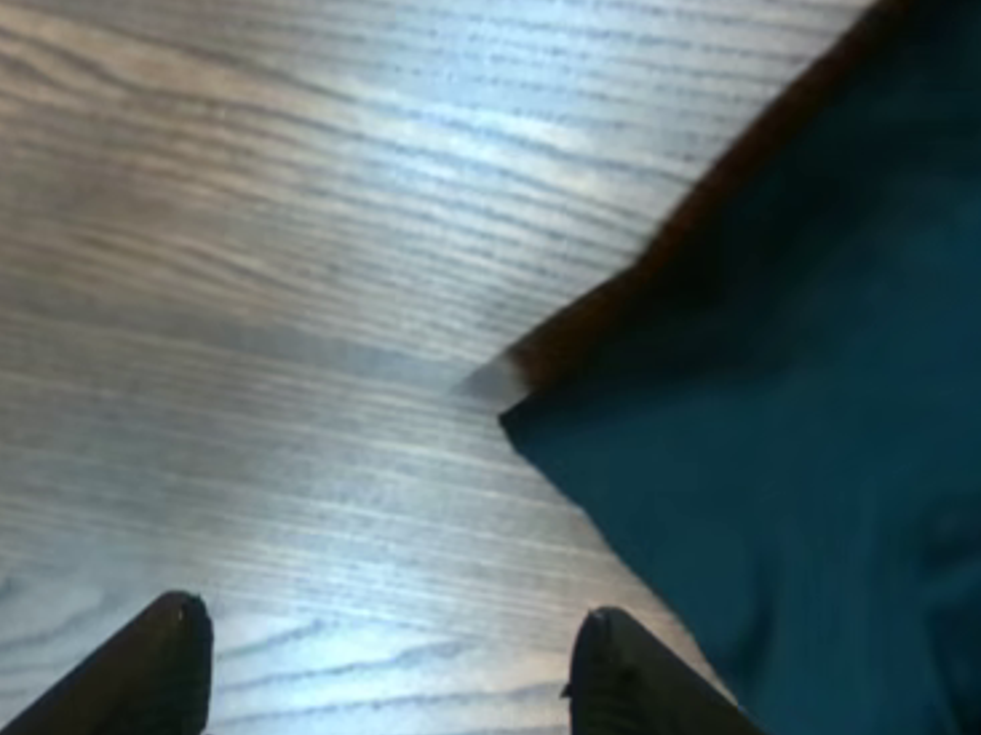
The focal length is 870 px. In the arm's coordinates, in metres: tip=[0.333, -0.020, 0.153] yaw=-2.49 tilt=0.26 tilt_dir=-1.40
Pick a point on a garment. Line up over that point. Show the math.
Garment: pixel (926, 346)
Where the gripper would land: (328, 323)
Error right in the picture ~ 0.180 m
Error up in the picture ~ -0.008 m
Picture right, in the arm's axes = (cos(yaw), sin(yaw)) = (cos(-2.49), sin(-2.49)) = (-0.795, -0.606)
Picture up, in the arm's axes = (-sin(yaw), cos(yaw)) = (0.606, -0.795)
Move = error right * picture right + error up * picture up = 0.180 * (-0.795, -0.606) + (-0.008) * (0.606, -0.795) = (-0.148, -0.103) m
New position = tip + move = (0.333, -0.020) + (-0.148, -0.103) = (0.185, -0.123) m
Length of the move = sqrt((-0.148)**2 + (-0.103)**2) = 0.180 m
Already lined up (within 0.02 m)? 0.180 >= 0.02, so no
